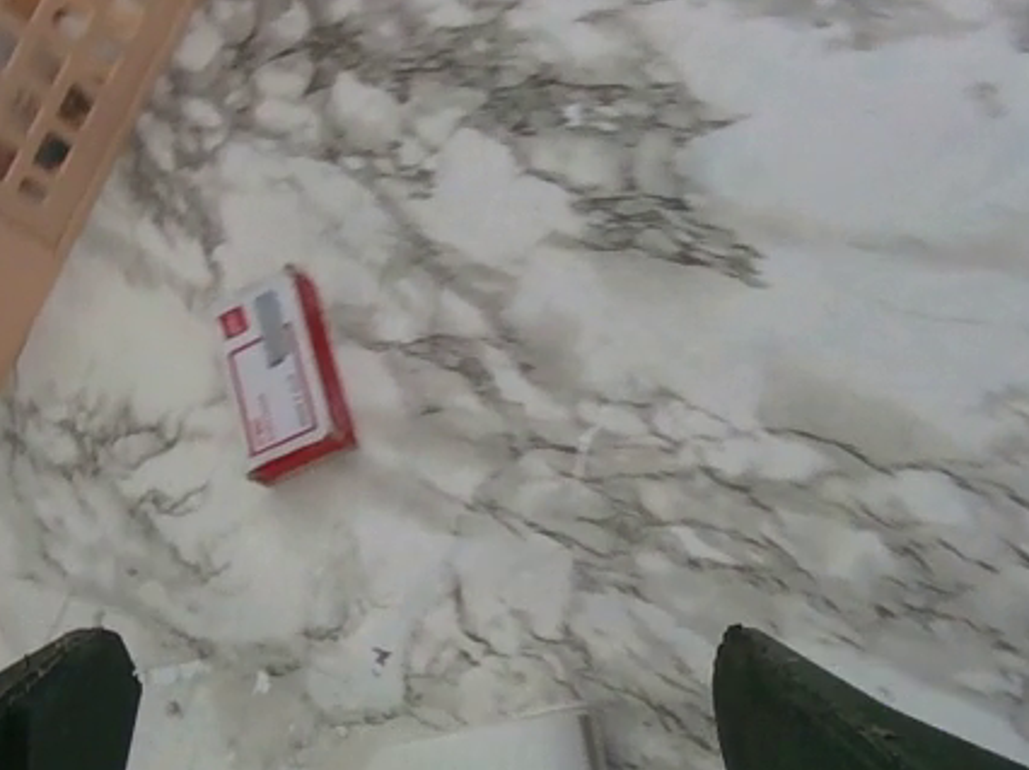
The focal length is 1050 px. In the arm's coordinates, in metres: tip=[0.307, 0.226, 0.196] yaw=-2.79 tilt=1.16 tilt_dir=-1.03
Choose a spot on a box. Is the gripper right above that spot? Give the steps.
Box: pixel (288, 401)
Where the gripper would land: (675, 717)
Gap right in the image ~ -0.123 m
Gap up in the image ~ 0.109 m
Image right, in the arm's axes = (cos(yaw), sin(yaw)) = (cos(-2.79), sin(-2.79)) = (-0.939, -0.344)
Image up, in the arm's axes = (-sin(yaw), cos(yaw)) = (0.344, -0.939)
Move = gap right * image right + gap up * image up = -0.123 * (-0.939, -0.344) + 0.109 * (0.344, -0.939) = (0.153, -0.060) m
Target = tip + move = (0.307, 0.226) + (0.153, -0.060) = (0.460, 0.166) m
Distance to move = sqrt(0.153**2 + (-0.060)**2) = 0.164 m
Lined up (within 0.02 m)? 0.164 >= 0.02, so no
